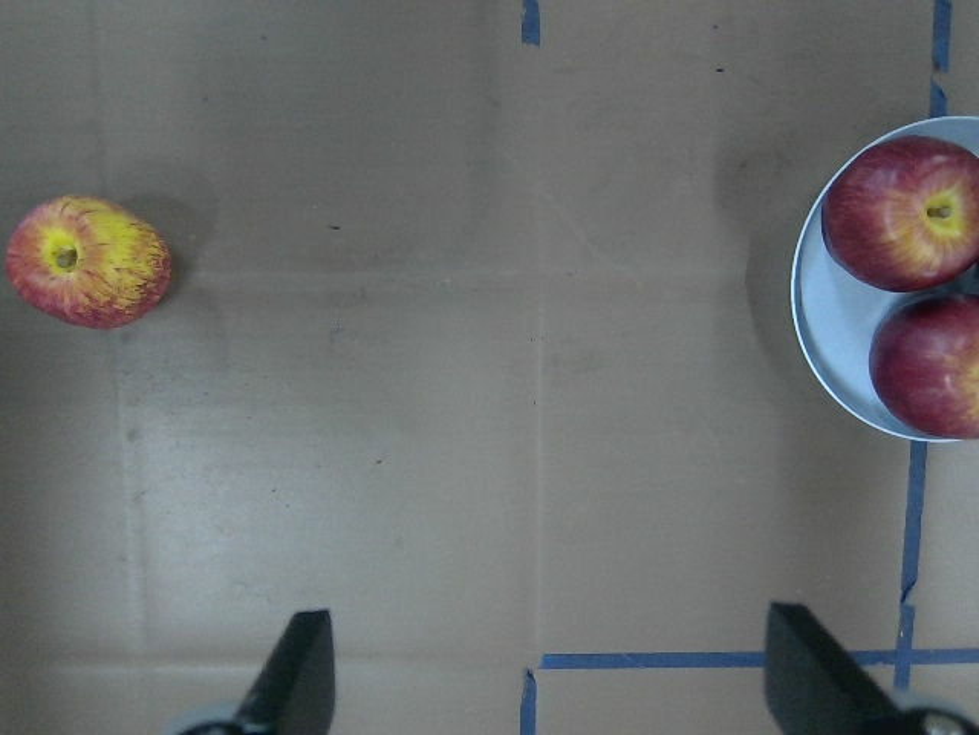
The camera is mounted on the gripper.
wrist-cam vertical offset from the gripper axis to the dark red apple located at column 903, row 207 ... 11.7 cm up
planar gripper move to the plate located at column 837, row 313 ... 18.7 cm right and 6.4 cm up
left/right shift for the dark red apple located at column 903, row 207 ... 18.7 cm right
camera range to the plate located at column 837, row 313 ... 41.3 cm
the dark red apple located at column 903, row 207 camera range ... 34.7 cm
